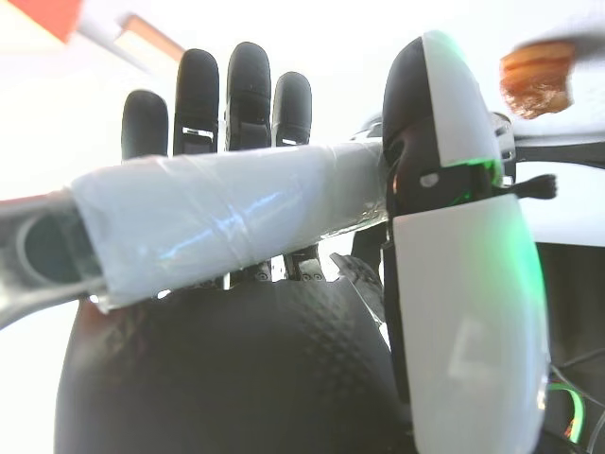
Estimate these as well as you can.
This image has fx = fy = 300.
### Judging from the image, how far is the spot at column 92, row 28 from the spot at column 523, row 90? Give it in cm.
33.1 centimetres

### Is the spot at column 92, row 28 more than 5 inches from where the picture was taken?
yep

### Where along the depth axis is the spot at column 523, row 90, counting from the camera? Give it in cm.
18.2 centimetres

